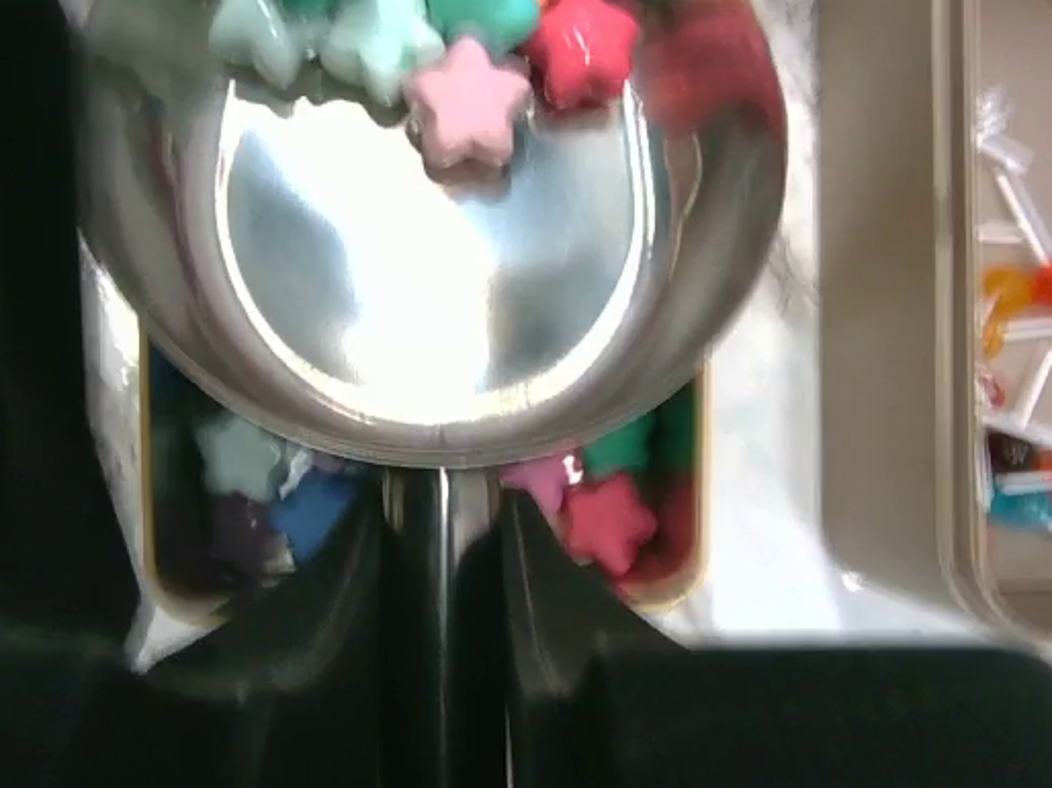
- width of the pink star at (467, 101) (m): 0.02
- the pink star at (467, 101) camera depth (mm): 151
